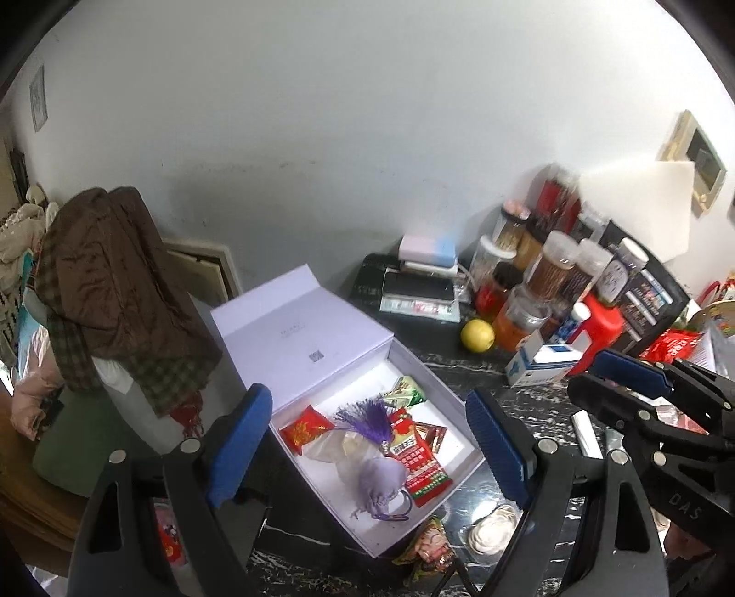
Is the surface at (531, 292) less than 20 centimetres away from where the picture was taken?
No.
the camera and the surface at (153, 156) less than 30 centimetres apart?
No.
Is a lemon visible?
Yes.
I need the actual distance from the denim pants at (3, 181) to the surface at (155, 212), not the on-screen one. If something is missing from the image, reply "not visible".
not visible
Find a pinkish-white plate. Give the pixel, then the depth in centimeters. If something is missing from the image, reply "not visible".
not visible
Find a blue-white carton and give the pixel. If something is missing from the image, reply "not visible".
(541, 363)
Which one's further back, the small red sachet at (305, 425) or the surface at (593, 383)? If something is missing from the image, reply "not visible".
The small red sachet at (305, 425).
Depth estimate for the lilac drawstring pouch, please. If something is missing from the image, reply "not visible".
About 29.6 centimetres.
